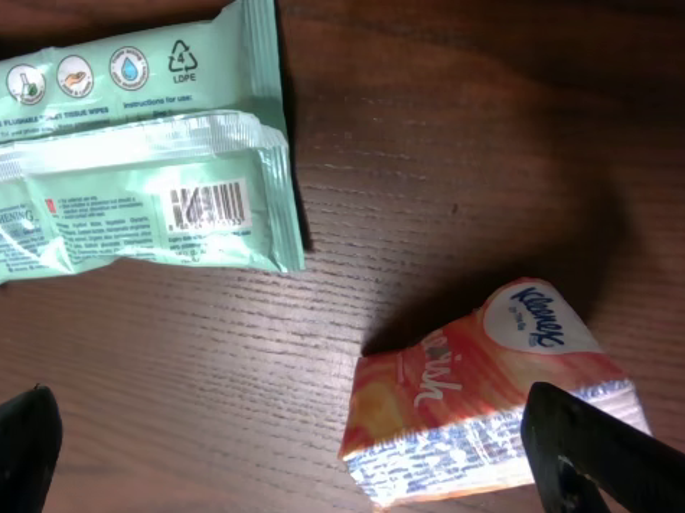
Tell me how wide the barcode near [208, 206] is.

Approx. 0.6 inches

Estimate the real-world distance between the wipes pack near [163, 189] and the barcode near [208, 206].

Approx. 0.6 inches

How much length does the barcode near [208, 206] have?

Approx. 1.1 inches

